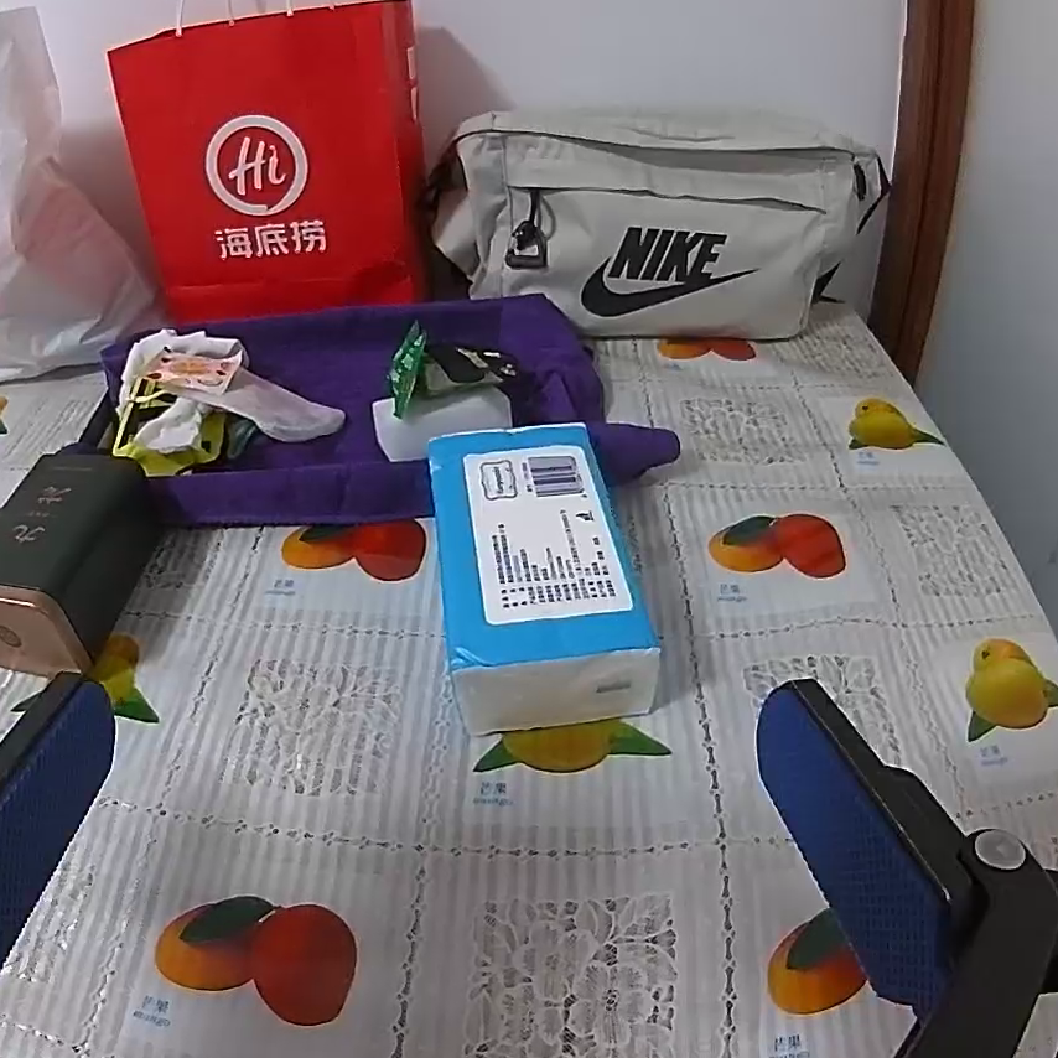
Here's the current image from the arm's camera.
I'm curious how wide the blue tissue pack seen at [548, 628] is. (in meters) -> Approximately 0.086 m.
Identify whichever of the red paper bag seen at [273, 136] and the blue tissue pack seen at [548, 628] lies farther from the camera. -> The red paper bag.
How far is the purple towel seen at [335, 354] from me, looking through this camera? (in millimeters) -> Approximately 606 mm.
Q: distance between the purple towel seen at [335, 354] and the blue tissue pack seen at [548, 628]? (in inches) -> Approximately 14.1 in.
